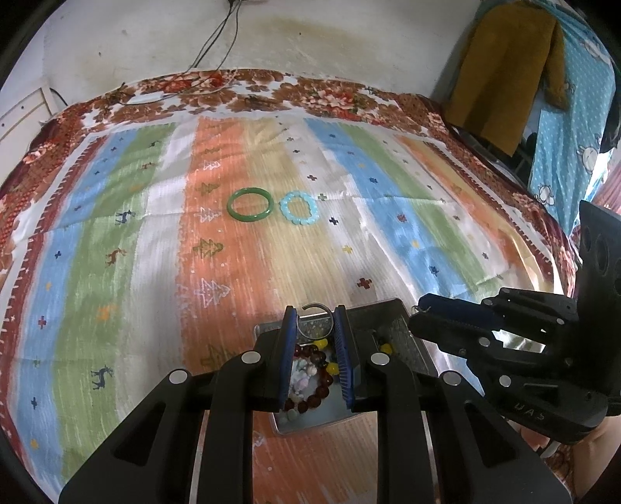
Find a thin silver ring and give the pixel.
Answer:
(315, 319)

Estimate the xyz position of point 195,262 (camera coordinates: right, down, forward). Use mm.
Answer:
(-148, 8, 271)

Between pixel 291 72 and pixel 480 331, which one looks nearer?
pixel 480 331

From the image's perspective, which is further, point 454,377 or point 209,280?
point 209,280

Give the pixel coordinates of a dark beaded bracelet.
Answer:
(314, 388)

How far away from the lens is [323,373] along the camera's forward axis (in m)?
0.217

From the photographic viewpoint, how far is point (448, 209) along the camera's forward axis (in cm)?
50.8

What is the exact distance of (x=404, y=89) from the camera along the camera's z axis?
1.000m

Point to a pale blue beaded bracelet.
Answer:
[298, 208]

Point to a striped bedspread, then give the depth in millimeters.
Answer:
(117, 217), 277 millimeters

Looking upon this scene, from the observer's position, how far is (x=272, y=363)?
0.079 m

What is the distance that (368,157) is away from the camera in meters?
0.566

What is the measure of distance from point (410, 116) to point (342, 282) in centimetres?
100.8

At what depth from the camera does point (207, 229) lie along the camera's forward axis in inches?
12.22

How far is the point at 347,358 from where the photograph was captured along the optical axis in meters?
0.080

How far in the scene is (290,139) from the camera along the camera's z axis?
53.1cm

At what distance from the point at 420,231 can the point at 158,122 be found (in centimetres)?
73.5

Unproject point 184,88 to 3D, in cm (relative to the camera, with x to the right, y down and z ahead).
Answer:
(-48.9, -63.3, 63.3)

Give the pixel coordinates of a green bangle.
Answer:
(248, 204)

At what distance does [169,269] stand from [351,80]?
1.143 m

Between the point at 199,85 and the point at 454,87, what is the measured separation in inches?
46.77

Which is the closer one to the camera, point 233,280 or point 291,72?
point 233,280
